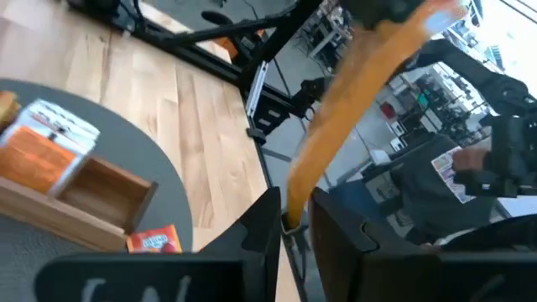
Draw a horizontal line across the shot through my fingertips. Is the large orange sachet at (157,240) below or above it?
below
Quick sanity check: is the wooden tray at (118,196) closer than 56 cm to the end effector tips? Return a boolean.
true
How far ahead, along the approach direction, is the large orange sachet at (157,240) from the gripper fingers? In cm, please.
approx. 19.7 cm
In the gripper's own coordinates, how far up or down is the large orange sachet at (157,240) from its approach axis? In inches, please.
down by 6.8 in
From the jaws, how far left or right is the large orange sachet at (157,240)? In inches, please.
left by 6.3 in
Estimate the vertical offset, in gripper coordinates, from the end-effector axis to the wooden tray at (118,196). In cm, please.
down by 11.4 cm
